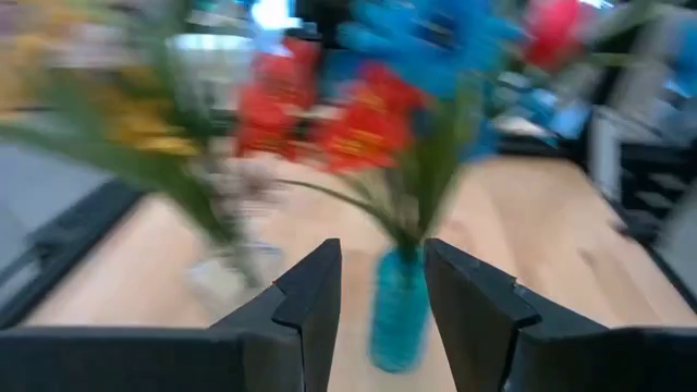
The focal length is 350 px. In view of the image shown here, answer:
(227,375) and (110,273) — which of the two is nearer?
(227,375)

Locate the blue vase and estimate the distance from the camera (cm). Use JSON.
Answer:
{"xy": [398, 310], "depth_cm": 28.1}

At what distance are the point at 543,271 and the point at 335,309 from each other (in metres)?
0.43

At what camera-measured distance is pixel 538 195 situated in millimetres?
580

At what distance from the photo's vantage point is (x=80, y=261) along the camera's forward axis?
0.44 meters

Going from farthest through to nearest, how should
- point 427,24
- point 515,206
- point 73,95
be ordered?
point 515,206 > point 73,95 > point 427,24

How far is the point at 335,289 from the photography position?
0.09 meters

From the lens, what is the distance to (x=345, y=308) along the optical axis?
393 mm

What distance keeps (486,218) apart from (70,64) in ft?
1.65

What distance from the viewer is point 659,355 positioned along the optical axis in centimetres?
3.5

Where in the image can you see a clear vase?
[235, 271]

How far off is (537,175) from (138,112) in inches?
24.58

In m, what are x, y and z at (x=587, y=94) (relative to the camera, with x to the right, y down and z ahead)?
(0.416, -0.186, 0.615)

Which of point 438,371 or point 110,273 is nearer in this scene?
point 438,371

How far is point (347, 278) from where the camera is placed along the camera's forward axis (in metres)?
0.43

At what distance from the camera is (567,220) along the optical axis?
528mm

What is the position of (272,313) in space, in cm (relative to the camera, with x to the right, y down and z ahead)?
(-1.4, 2.0, 6.3)

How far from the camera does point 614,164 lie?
2.216 feet

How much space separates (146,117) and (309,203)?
14.12 inches
